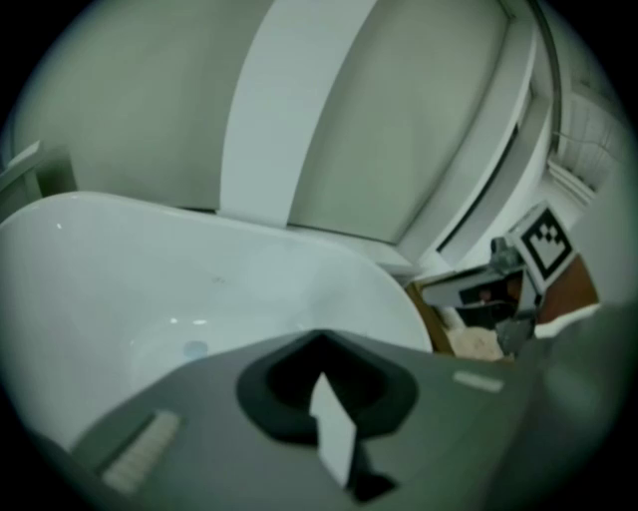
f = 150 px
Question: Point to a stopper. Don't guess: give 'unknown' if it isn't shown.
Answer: [195, 348]

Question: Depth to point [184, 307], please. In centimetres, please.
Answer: about 42.0 centimetres

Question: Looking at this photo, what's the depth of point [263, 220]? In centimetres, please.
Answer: about 44.1 centimetres

